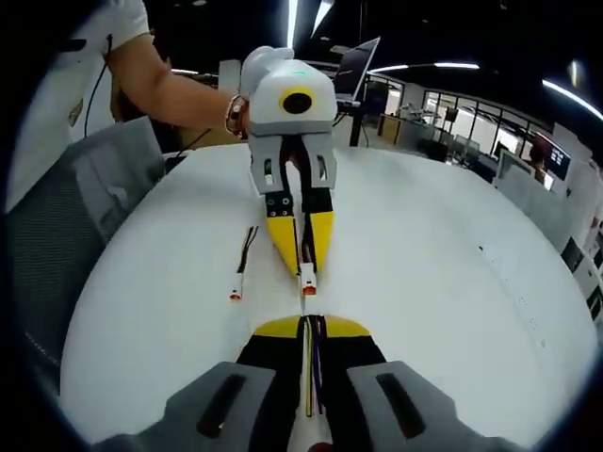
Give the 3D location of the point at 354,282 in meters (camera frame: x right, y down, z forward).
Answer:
(0.045, 0.053, 0.186)

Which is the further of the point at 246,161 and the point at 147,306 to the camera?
the point at 246,161

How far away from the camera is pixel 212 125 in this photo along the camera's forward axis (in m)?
0.243

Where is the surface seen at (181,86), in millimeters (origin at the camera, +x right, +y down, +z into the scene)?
(-199, -223, 202)

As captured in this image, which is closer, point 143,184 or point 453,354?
point 453,354

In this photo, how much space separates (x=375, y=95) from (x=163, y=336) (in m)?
5.937

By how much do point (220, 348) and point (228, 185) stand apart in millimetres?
276

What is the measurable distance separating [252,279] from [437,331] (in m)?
0.186

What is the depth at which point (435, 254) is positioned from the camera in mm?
225

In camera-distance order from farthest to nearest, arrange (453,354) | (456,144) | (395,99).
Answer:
(395,99) → (456,144) → (453,354)

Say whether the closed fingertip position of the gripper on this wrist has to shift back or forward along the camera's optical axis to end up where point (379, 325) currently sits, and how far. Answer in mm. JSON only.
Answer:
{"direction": "forward", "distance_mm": 22}

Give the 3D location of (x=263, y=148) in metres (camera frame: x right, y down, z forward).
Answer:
(-0.041, -0.073, 0.168)

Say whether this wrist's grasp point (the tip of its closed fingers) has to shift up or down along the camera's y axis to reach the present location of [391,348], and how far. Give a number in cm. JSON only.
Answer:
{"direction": "down", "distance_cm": 4.3}

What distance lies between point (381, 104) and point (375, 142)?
1.779 meters

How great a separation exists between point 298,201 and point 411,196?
23.0cm

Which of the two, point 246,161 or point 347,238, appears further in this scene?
point 246,161

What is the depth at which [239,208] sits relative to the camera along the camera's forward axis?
0.272 meters

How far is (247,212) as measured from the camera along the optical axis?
26.7cm

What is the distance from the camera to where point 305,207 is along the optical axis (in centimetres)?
18.7

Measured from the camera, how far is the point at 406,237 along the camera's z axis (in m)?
0.250

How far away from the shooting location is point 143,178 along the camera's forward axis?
0.298 meters

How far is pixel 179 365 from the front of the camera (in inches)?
3.98

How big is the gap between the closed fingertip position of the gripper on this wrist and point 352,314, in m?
0.045

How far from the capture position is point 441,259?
0.219m

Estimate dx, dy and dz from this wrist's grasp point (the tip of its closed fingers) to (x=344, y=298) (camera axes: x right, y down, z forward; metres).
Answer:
(0.021, 0.008, 0.043)

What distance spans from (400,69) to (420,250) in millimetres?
6518

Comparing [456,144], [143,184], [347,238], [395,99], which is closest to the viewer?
[347,238]
